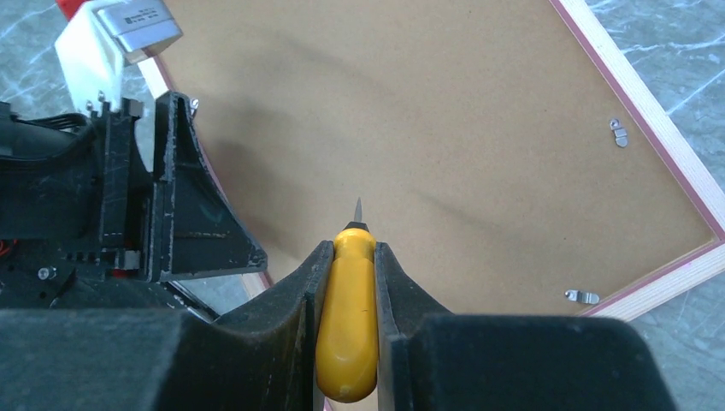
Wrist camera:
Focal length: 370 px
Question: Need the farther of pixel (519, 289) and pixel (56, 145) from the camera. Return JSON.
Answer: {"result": "pixel (519, 289)"}

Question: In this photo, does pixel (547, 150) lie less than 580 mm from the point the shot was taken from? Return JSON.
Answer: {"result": true}

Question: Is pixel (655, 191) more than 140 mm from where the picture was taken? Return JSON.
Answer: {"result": true}

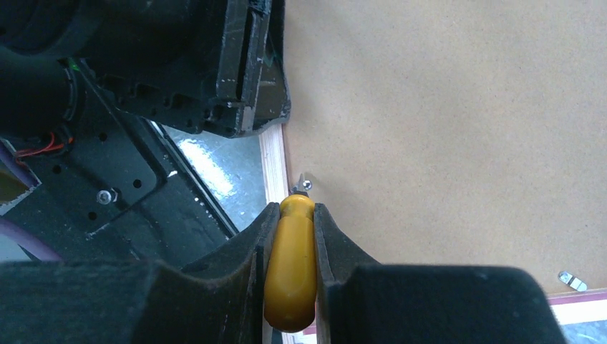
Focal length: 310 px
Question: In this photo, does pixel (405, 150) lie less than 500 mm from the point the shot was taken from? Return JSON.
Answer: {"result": true}

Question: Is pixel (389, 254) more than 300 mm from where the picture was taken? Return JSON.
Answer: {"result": false}

